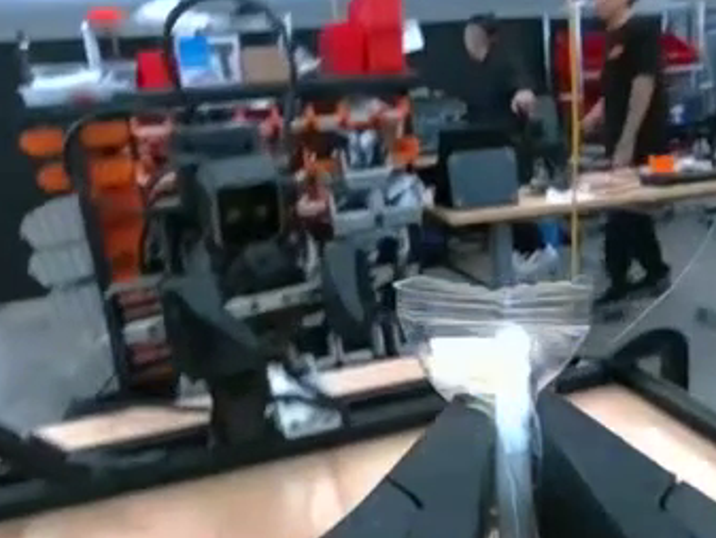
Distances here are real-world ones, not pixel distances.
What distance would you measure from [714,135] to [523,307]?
11.094 feet

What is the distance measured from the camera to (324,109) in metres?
2.191

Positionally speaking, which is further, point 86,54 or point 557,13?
point 557,13

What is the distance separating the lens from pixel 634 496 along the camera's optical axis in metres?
0.066

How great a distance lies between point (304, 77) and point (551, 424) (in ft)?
7.160

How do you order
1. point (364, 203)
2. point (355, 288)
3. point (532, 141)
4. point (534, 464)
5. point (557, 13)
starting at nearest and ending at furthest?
1. point (534, 464)
2. point (355, 288)
3. point (364, 203)
4. point (532, 141)
5. point (557, 13)

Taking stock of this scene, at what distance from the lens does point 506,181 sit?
89.48 inches

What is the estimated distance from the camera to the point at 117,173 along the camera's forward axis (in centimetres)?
247.8

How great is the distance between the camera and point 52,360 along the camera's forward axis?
3.203m

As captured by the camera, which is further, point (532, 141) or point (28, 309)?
point (28, 309)

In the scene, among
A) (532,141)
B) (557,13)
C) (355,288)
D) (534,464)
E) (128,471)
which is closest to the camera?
(534,464)

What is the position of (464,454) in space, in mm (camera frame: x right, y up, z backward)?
(13, -22, -79)

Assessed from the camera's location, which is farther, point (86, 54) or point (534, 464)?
point (86, 54)

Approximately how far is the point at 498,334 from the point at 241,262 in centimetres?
33.9

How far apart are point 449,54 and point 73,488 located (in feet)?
13.734

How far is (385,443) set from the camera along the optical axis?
1.982ft

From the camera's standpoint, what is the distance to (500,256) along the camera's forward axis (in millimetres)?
2534

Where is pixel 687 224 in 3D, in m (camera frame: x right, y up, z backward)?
(2.297, 0.314, -4.541)

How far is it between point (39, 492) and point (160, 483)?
9.0cm

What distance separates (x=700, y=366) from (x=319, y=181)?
167.2cm

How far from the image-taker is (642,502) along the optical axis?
6.5 centimetres

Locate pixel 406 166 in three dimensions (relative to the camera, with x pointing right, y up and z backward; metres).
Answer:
(0.168, 0.332, -2.258)

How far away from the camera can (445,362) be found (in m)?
0.110
